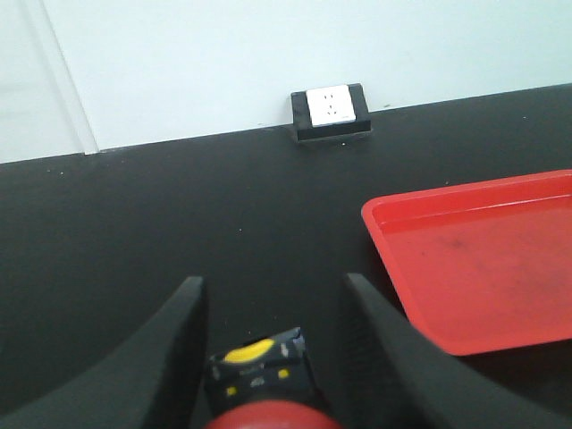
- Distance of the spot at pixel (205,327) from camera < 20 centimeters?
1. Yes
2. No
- 1.
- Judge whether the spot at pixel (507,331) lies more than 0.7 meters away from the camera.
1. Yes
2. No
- 2.
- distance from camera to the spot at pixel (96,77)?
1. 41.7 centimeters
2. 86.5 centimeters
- 2.
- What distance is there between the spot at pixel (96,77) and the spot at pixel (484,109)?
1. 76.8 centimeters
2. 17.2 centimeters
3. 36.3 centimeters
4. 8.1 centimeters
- 1.
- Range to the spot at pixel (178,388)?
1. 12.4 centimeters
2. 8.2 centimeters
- 2.
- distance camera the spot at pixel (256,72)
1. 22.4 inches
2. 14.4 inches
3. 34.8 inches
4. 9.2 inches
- 3.
